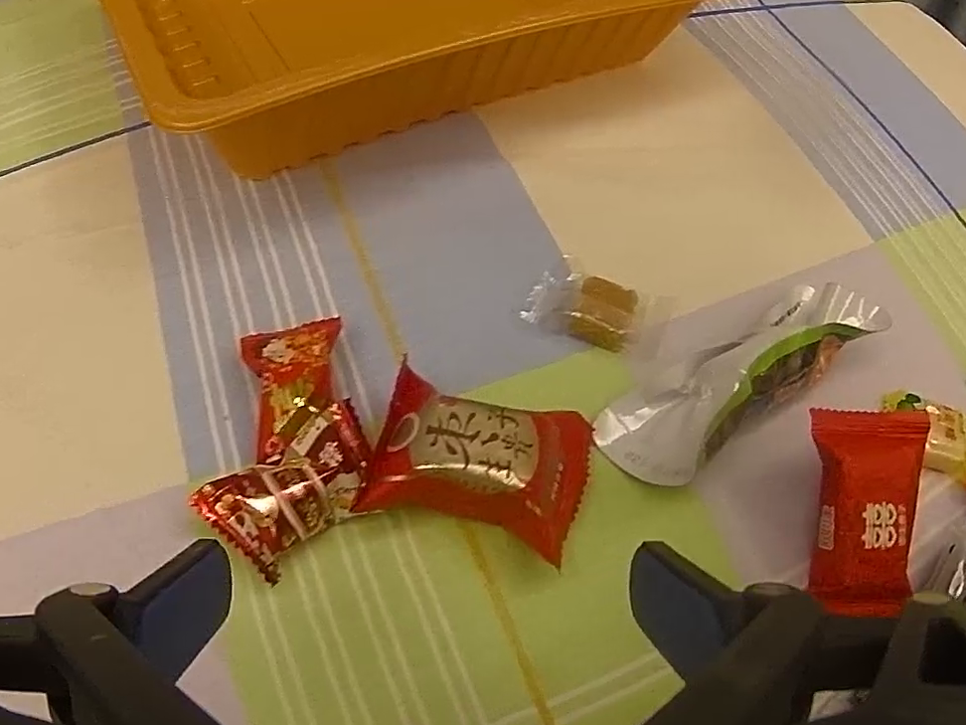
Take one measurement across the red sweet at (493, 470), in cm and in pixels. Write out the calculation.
True size ≈ 6.1 cm
Edge pixels: (380, 436), (581, 496)
Size in the image = √((581 − 380)² + (496 − 436)²) = 210 px
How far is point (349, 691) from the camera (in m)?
0.191
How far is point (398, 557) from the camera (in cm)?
21.2
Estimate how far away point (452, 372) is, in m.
0.246
